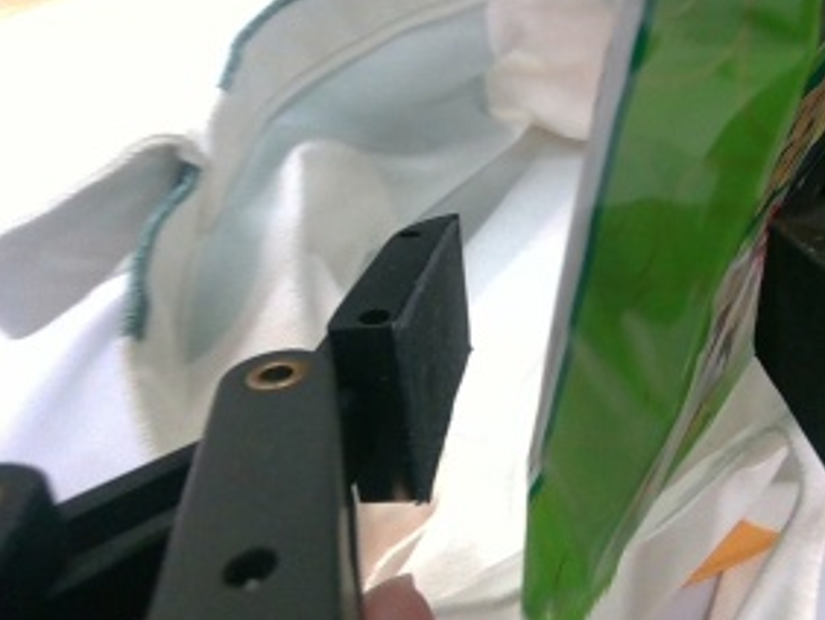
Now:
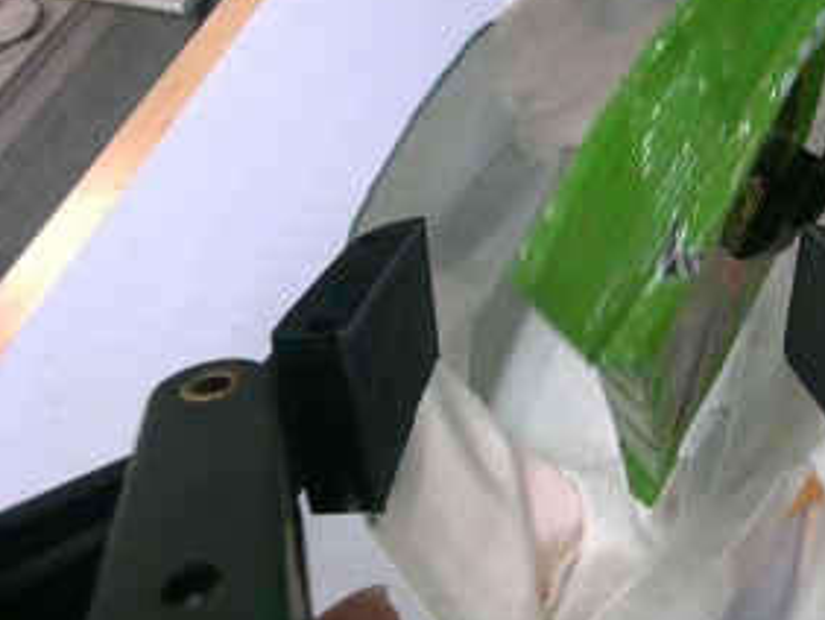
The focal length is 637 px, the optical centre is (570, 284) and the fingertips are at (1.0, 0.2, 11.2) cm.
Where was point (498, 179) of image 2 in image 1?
[452, 115]
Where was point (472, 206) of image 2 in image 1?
[414, 121]
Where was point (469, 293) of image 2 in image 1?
[383, 196]
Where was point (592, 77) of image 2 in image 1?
[584, 54]
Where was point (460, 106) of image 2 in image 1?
out of view
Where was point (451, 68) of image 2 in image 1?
out of view
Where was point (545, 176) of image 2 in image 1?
[503, 141]
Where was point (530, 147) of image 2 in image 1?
[497, 103]
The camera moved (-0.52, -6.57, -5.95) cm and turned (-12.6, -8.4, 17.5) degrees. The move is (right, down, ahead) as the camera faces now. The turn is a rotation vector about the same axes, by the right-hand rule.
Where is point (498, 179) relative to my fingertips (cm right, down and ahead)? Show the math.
Match in image 1: (452, 115)
Lens distortion: small
Corrected for the turn = (452, 115) rotated by (12.6, 8.4, -17.5) degrees = (470, -6)
Parallax in y = -6 - 179 = -185 px
Pixels from centre = -6 - 284 = -290 px
Depth = (focal length * move down - pixels from centre * move ahead) / parallax = (637 * (-6.57) - (-290) * (-5.95)) / (-185) = (-4185.09 - 1725.5) / (-185) = -5910.59 / (-185) = 31.9 cm
Right of the camera = (x - centre x) * depth / focal length = (498 - 570) * 31.9 / 637 = -3.6 cm
Down from the camera = (y - centre y) * depth / focal length = (179 - 284) * 31.9 / 637 = -5.3 cm
From the fingertips = (right, down, depth) - fingertips = (-3.6, -5.3, 31.9) - (1.0, 0.2, 11.2) = (-4.6, -5.5, 20.7) cm
Between the fingers? no
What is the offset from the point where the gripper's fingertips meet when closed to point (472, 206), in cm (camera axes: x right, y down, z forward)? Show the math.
Match in image 1: (414, 121)
Lens distortion: small
Corrected for the turn = (414, 121) rotated by (12.6, 8.4, -17.5) degrees = (436, 15)
Parallax in y = 15 - 206 = -191 px
Pixels from centre = 15 - 284 = -269 px
Depth = (focal length * move down - pixels from centre * move ahead) / parallax = (637 * (-6.57) - (-269) * (-5.95)) / (-191) = (-4185.09 - 1600.55) / (-191) = -5785.64 / (-191) = 30.3 cm
Right of the camera = (x - centre x) * depth / focal length = (472 - 570) * 30.3 / 637 = -4.7 cm
Down from the camera = (y - centre y) * depth / focal length = (206 - 284) * 30.3 / 637 = -3.7 cm
From the fingertips = (right, down, depth) - fingertips = (-4.7, -3.7, 30.3) - (1.0, 0.2, 11.2) = (-5.7, -3.9, 19.1) cm
Between the fingers? no
